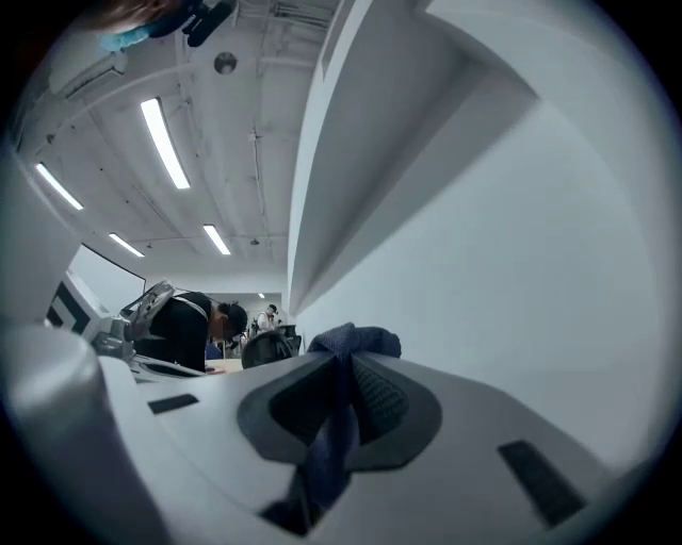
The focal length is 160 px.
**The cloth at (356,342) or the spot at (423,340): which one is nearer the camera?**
The cloth at (356,342)

